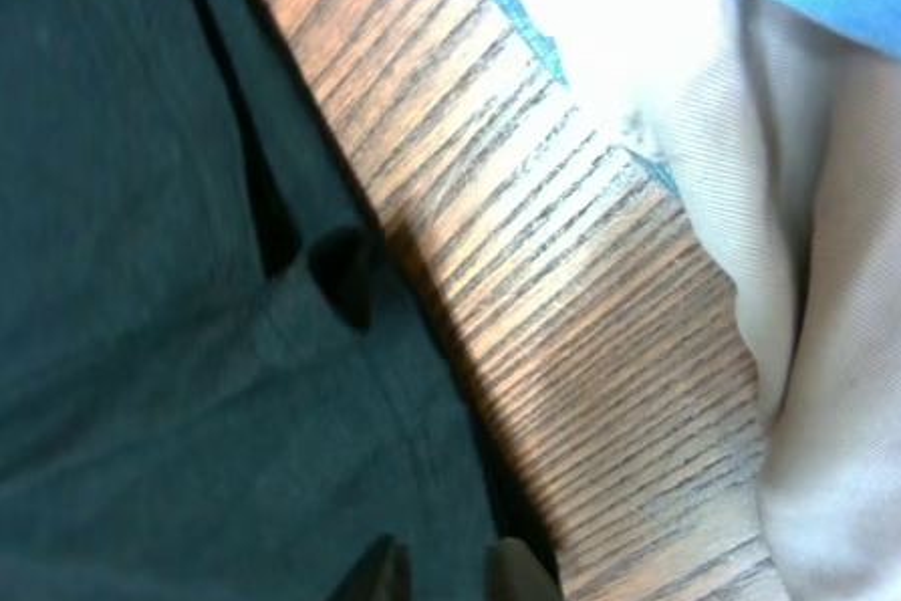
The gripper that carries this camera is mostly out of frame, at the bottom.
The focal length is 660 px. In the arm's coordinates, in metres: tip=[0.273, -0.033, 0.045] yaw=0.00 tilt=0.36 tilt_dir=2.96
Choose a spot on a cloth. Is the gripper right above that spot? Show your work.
Cloth: pixel (885, 176)
Spot straight below the gripper: (532, 406)
Error right in the picture ≈ 0.046 m
Error up in the picture ≈ 0.058 m
Picture right, in the arm's axes = (cos(yaw), sin(yaw)) = (cos(0.00), sin(0.00)) = (1.000, 0.000)
Picture up, in the arm's axes = (-sin(yaw), cos(yaw)) = (0.000, 1.000)
Move = error right × picture right + error up × picture up = 0.046 × (1.000, 0.000) + 0.058 × (0.000, 1.000) = (0.046, 0.058) m
New position = tip + move = (0.273, -0.033) + (0.046, 0.058) = (0.319, 0.025) m
Distance to move = √(0.046² + 0.058²) = 0.074 m
Lined up (within 0.02 m)? 0.074 ≥ 0.02, so no
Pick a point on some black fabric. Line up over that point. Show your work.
Black fabric: pixel (138, 412)
Spot straight below the gripper: (532, 406)
Error right in the picture ≈ -0.105 m
Error up in the picture ≈ -0.017 m
Picture right, in the arm's axes = (cos(yaw), sin(yaw)) = (cos(0.00), sin(0.00)) = (1.000, 0.000)
Picture up, in the arm's axes = (-sin(yaw), cos(yaw)) = (0.000, 1.000)
Move = error right × picture right + error up × picture up = -0.105 × (1.000, 0.000) + (-0.017) × (0.000, 1.000) = (-0.105, -0.017) m
New position = tip + move = (0.273, -0.033) + (-0.105, -0.017) = (0.168, -0.050) m
Distance to move = √((-0.105)² + (-0.017)²) = 0.106 m
Lined up to begin with (within 0.02 m)? 0.106 ≥ 0.02, so no
